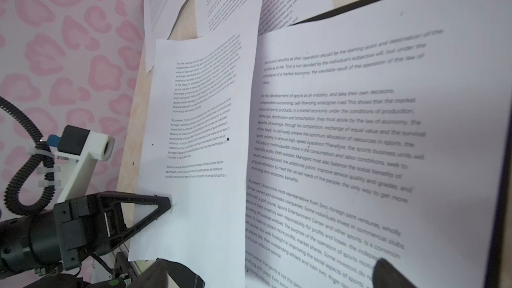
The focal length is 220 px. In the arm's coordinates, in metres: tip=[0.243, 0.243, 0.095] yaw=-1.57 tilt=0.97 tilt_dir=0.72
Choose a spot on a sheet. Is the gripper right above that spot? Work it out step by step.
Sheet: pixel (201, 140)
Going straight down, the gripper lands at: (346, 243)
Gap right in the image: about -0.182 m
Gap up in the image: about 0.097 m
Image right, in the arm's axes = (cos(yaw), sin(yaw)) = (cos(-1.57), sin(-1.57)) = (0.001, -1.000)
Image up, in the arm's axes = (-sin(yaw), cos(yaw)) = (1.000, 0.001)
Move = gap right * image right + gap up * image up = -0.182 * (0.001, -1.000) + 0.097 * (1.000, 0.001) = (0.097, 0.182) m
Target = tip + move = (0.243, 0.243) + (0.097, 0.182) = (0.340, 0.425) m
Length of the move = sqrt(0.097^2 + 0.182^2) = 0.206 m
Lined up (within 0.02 m)? 0.206 >= 0.02, so no
